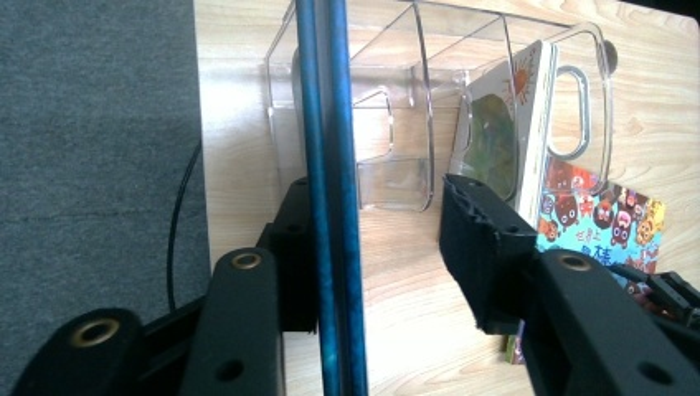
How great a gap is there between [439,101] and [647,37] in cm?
42.2

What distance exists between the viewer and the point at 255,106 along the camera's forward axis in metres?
0.32

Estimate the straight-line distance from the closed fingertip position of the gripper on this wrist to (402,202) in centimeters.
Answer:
27.3

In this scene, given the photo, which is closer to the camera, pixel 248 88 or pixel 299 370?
pixel 248 88

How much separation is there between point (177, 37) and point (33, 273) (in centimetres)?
62.2

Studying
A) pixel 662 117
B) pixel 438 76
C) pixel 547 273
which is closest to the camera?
pixel 547 273

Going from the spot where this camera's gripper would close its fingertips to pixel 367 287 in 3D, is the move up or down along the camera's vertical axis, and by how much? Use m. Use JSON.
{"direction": "down", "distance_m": 0.090}

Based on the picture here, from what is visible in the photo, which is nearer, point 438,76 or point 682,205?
point 438,76

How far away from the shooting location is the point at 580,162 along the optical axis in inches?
12.05

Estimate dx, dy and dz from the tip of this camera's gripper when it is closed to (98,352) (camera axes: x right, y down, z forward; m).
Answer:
(-0.046, 0.020, -0.060)

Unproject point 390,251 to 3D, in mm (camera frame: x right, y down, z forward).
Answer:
(42, 56, 377)

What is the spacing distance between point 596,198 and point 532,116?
0.29m

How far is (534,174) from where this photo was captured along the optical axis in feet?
0.90

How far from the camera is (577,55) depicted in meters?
0.30

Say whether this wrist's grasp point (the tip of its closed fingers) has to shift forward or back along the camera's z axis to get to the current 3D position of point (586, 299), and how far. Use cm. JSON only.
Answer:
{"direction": "back", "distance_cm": 5.1}

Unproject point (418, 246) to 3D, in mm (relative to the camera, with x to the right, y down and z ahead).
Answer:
(75, 53, 391)

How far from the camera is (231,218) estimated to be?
312 millimetres

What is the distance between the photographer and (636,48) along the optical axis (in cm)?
54.4

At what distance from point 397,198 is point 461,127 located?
107mm

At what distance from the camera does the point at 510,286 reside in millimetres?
79

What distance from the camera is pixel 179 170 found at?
878 millimetres

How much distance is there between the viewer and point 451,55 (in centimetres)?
40.3

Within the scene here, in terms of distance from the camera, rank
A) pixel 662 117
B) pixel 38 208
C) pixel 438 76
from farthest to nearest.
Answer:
pixel 38 208, pixel 662 117, pixel 438 76

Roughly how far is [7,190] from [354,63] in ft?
2.73

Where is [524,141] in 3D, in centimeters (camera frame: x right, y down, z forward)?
(13.6, -4.5, 27.8)

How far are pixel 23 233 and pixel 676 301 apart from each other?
1142mm

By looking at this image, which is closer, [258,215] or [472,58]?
[258,215]
